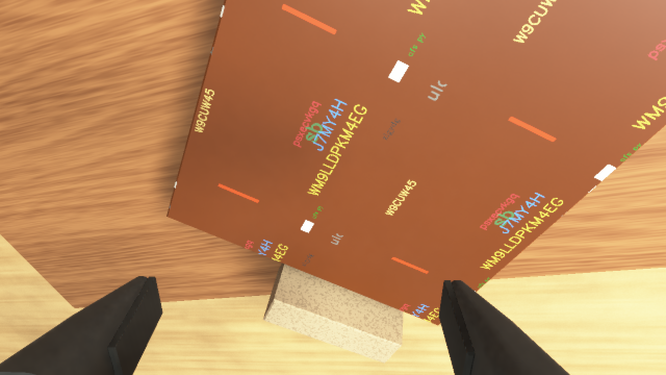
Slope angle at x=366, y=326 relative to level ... 89°
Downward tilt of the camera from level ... 49°
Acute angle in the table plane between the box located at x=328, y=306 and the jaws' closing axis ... 21°
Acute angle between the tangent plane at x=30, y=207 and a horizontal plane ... 0°
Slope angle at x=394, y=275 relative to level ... 0°
